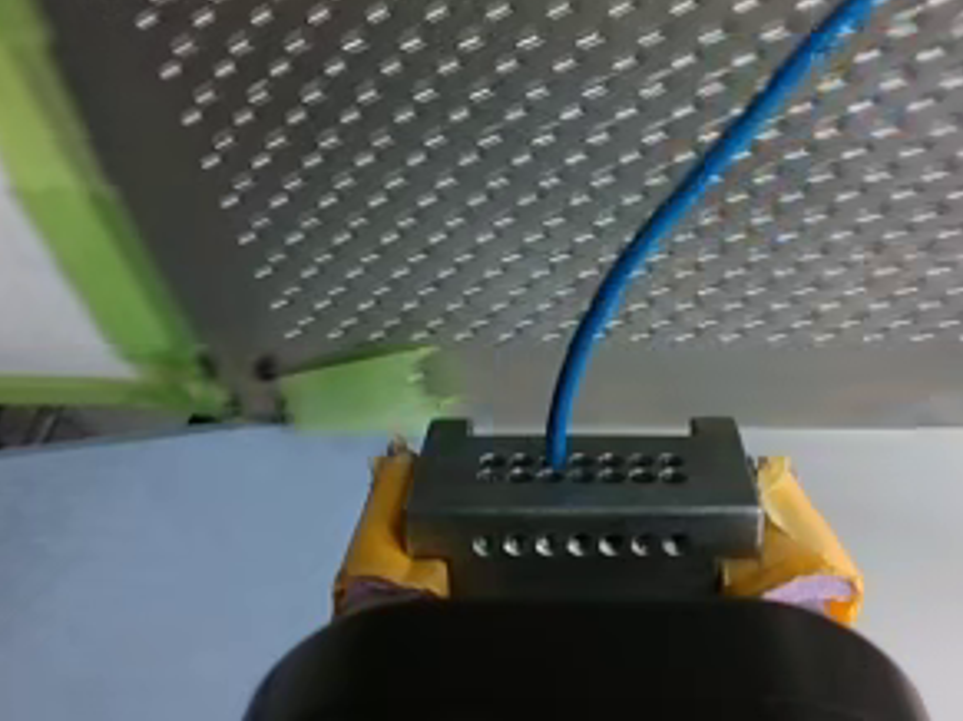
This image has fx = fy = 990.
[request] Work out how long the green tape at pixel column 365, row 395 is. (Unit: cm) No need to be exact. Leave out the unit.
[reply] 8
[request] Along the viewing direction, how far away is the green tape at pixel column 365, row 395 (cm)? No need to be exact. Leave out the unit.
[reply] 48
